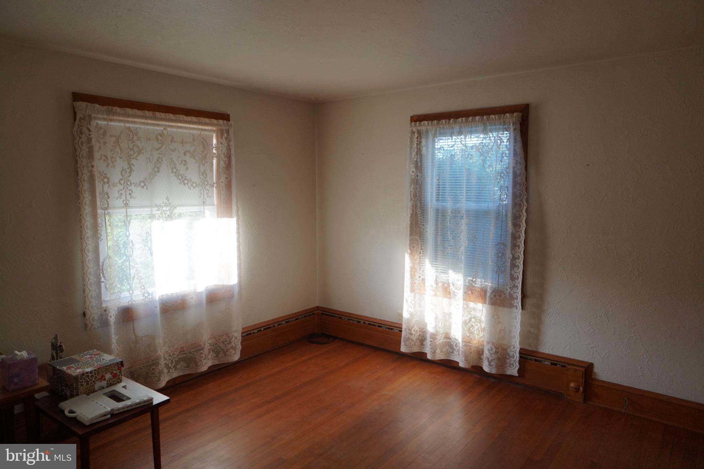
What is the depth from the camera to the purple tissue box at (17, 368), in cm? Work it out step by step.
Edge pixels: (16, 352), (16, 390)
Actual size parallel to the image plane ≈ 18.0 cm
Size in pixels = 390 - 352 = 38 px
Focal length ≈ 470 px
Distance from the camera = focal length × actual size / size in pixels = 470 × 18.0 / 38 = 222.6 cm
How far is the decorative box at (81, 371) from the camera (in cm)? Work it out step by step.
Edge pixels: (49, 383), (123, 362)
Actual size parallel to the image plane ≈ 43.4 cm
Size in pixels = √((123 - 49)² + (383 - 362)²) = 77 px
Distance from the camera = focal length × actual size / size in pixels = 470 × 43.4 / 77 = 264.9 cm
